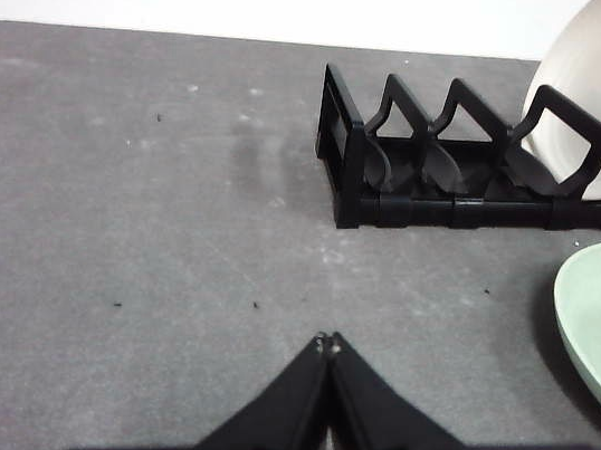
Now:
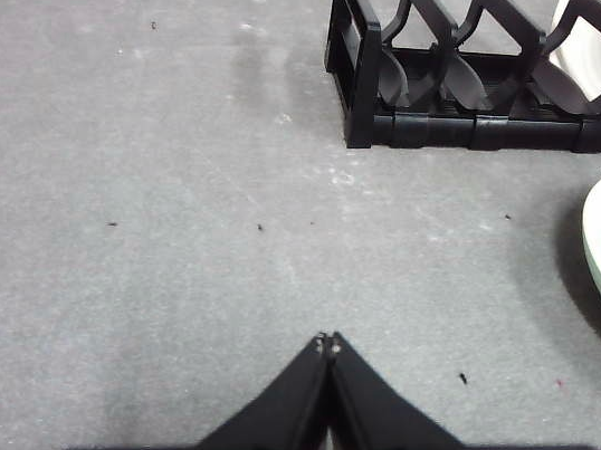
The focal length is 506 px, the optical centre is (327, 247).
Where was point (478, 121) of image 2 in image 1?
[456, 203]
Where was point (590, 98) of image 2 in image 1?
[559, 181]
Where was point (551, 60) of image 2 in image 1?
[522, 146]
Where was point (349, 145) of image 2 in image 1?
[338, 226]
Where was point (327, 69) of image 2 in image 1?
[318, 156]
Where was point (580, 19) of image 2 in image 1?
[546, 110]
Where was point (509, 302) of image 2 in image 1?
[490, 373]
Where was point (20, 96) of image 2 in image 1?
[35, 185]
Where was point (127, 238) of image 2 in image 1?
[131, 317]
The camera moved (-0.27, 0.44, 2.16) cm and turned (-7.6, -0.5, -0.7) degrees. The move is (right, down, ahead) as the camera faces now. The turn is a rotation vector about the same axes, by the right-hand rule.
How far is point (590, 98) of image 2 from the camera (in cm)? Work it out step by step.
Match in image 1: (559, 181)
Lens distortion: small
Corrected for the turn = (559, 181) rotated by (7.6, 0.5, 0.7) degrees = (572, 114)
Parallax in x = 572 − 590 = -18 px
Pixels from centre = 572 − 327 = 245 px
Depth = (focal length × move right − pixels from centre × move ahead) ÷ parallax = (506 × (-0.27) − 245 × 2.16) ÷ (-18) = (-136.62 − 529.2) ÷ (-18) = -665.82 ÷ (-18) = 37.0 cm
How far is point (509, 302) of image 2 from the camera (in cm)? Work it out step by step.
Match in image 1: (490, 373)
Lens distortion: small
Corrected for the turn = (490, 373) rotated by (7.6, 0.5, 0.7) degrees = (490, 306)
Parallax in x = 490 − 509 = -19 px
Pixels from centre = 490 − 327 = 163 px
Depth = (focal length × move right − pixels from centre × move ahead) ÷ parallax = (506 × (-0.27) − 163 × 2.16) ÷ (-19) = (-136.62 − 352.08) ÷ (-19) = -488.7 ÷ (-19) = 25.7 cm
